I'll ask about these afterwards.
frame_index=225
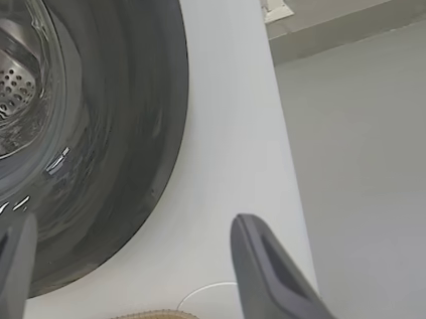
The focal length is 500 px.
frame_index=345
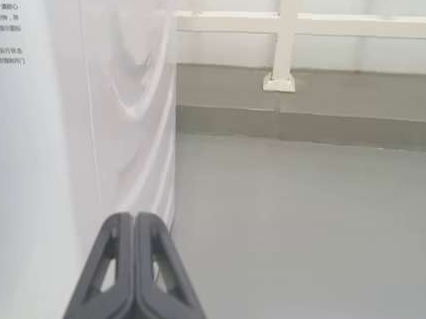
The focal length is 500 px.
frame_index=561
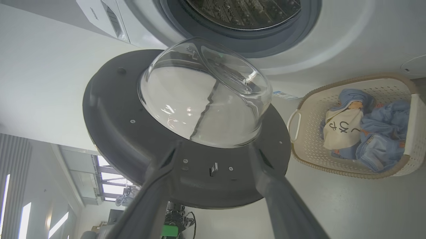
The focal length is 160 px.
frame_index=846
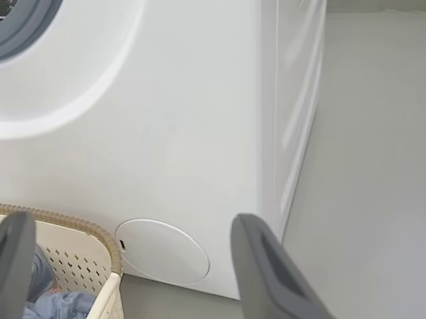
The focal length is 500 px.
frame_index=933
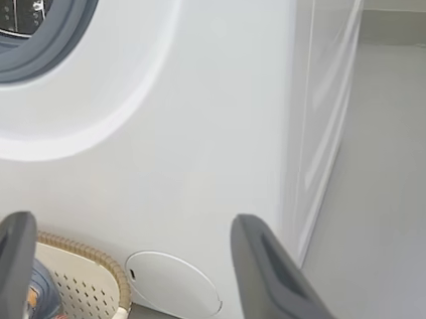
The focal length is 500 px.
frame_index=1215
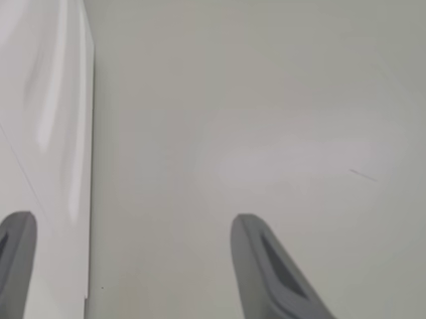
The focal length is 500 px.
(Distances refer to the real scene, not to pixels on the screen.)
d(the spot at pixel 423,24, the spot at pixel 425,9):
3.6 cm
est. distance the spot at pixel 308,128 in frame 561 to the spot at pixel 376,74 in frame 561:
21.0 cm
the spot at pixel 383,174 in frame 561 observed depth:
35.0 cm
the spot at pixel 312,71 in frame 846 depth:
71.4 cm
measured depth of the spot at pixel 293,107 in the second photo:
119.4 cm
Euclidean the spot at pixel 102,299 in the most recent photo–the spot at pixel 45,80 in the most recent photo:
21.6 cm
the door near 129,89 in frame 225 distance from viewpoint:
37.2 cm
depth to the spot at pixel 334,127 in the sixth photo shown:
60.3 cm
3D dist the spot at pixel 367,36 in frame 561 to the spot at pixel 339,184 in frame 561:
43.4 cm
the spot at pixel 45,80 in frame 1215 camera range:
39.6 cm
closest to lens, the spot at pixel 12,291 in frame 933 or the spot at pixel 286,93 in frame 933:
the spot at pixel 12,291 in frame 933
